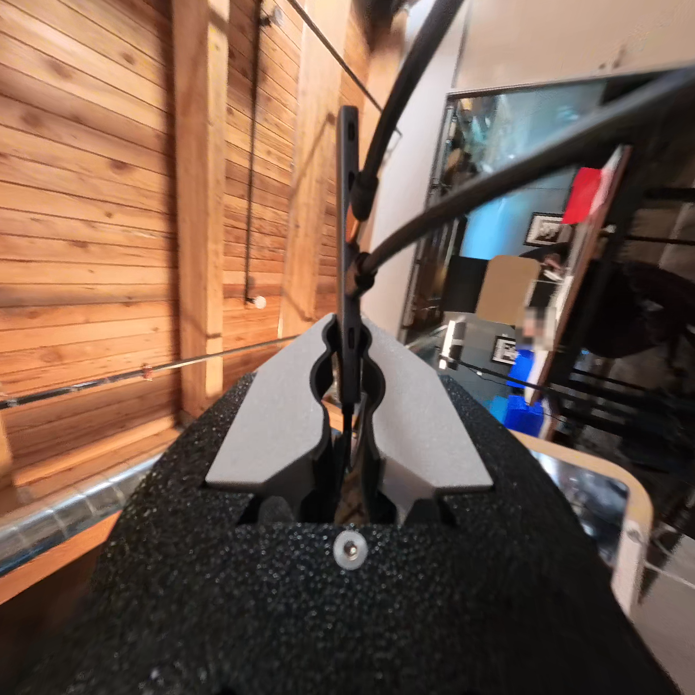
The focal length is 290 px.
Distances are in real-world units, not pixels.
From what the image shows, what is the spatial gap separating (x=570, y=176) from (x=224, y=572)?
4.162 meters

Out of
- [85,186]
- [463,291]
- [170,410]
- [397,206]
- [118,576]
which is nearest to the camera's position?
[118,576]

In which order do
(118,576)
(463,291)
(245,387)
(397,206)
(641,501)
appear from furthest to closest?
(397,206) → (463,291) → (641,501) → (245,387) → (118,576)

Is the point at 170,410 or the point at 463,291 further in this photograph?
the point at 170,410

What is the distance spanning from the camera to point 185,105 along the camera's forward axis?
1.943 m

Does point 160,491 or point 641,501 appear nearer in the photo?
point 160,491

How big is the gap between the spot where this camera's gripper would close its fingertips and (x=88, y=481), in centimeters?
213.5

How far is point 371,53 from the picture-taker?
3.604 m

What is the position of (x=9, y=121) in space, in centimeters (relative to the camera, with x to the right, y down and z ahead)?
(-167.5, -112.4, 144.7)

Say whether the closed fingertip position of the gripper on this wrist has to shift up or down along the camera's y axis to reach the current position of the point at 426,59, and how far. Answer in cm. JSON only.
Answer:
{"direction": "up", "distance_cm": 5.9}

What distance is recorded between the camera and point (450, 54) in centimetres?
329.1

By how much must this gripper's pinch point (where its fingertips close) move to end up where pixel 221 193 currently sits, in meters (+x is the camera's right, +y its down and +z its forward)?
(-0.900, -1.086, 1.928)

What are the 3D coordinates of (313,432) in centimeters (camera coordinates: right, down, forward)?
(-0.9, 2.2, 7.5)

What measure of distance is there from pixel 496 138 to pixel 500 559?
4.363 metres

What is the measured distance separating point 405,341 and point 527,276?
9.417ft

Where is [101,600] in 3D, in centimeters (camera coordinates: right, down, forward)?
(-3.9, 4.1, 4.7)

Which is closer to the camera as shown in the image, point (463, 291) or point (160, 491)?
point (160, 491)

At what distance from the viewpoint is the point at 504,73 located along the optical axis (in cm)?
310.8

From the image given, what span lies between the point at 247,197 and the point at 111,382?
6.341 feet

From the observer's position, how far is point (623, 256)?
2.950 metres

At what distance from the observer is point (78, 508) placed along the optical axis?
1.481m

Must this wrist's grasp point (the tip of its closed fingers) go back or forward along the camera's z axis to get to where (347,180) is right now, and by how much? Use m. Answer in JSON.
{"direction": "back", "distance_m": 0.036}

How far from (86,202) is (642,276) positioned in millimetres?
3198

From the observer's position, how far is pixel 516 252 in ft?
10.969

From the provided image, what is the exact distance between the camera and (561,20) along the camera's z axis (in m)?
2.819

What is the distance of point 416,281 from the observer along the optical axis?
4.072m

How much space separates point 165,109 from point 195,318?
1434 millimetres
